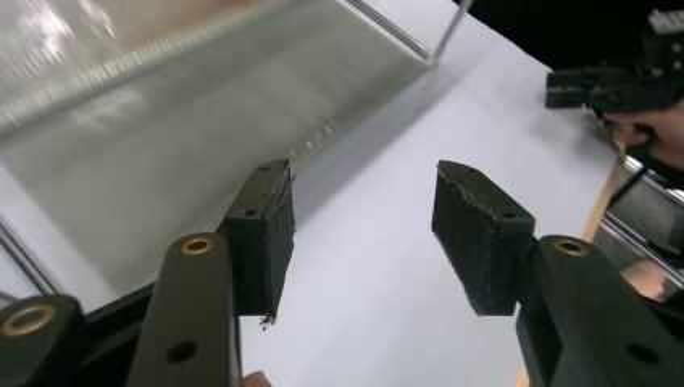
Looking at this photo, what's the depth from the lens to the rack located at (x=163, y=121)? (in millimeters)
It's about 334 millimeters away.

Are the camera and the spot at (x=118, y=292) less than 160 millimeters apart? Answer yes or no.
No

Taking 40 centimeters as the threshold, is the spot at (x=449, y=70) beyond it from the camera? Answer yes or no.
Yes

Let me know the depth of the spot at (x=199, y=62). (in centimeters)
About 38.0 centimeters.

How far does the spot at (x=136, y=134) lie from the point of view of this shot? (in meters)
0.320 meters from the camera.

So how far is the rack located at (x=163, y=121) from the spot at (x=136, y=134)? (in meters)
0.027 meters

